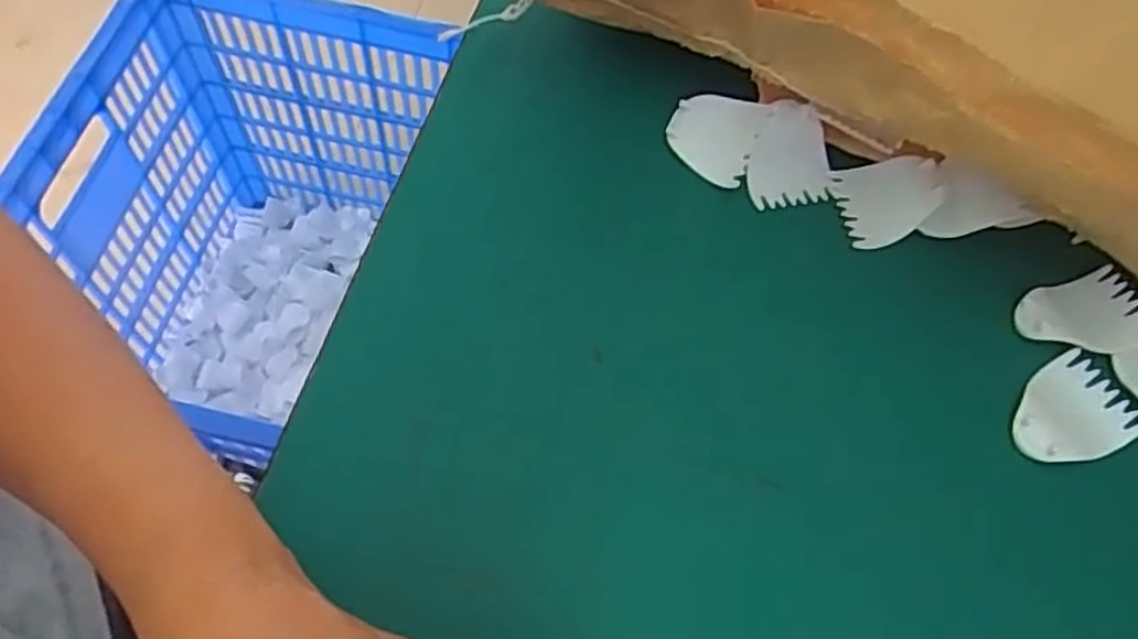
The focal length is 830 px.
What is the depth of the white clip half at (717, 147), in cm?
36.7
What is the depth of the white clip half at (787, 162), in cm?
36.2
